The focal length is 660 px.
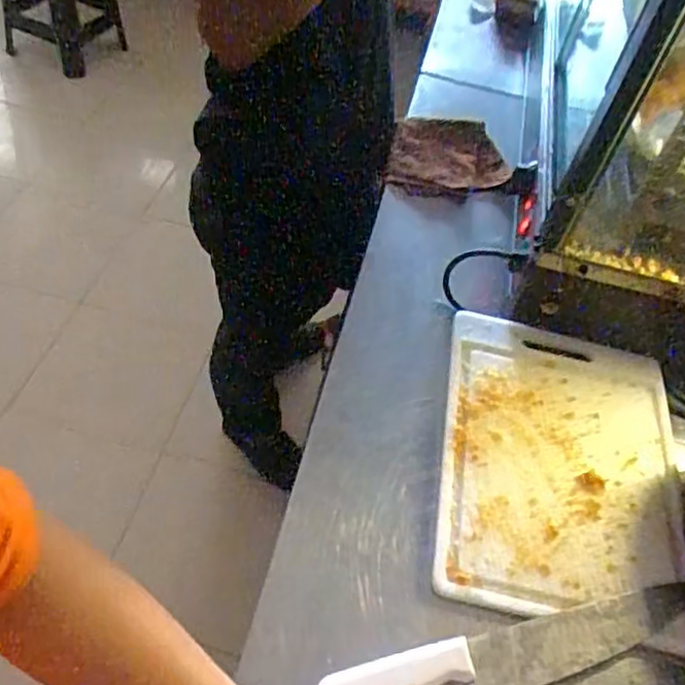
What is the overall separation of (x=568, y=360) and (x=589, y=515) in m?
0.190

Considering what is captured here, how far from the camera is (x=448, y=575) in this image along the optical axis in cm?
57.7

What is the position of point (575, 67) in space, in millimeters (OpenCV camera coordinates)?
(471, -557, 1370)

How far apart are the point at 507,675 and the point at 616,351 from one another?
0.400 meters

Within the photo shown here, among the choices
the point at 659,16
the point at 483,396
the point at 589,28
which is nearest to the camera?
the point at 659,16

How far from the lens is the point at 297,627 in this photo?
549 millimetres

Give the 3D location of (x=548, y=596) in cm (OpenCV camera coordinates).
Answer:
(18.0, 22.3, 57.9)

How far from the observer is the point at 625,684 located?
555mm

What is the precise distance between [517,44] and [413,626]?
3.688ft

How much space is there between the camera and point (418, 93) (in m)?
1.096

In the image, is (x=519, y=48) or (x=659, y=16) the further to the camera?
(x=519, y=48)

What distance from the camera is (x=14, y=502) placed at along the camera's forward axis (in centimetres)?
31.1

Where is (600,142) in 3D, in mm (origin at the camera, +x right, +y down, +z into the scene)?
(239, -186, 628)

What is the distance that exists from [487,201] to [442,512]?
19.58 inches

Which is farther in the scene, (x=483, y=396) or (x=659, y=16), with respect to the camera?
(x=483, y=396)

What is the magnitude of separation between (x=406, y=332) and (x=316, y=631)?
346 millimetres

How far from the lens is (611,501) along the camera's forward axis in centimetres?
65.1

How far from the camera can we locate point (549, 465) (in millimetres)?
665

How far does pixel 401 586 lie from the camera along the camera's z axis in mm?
580

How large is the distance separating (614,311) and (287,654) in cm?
49.7

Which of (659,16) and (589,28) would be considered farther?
(589,28)

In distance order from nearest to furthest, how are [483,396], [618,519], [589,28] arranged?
[618,519]
[483,396]
[589,28]

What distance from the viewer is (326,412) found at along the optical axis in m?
0.700
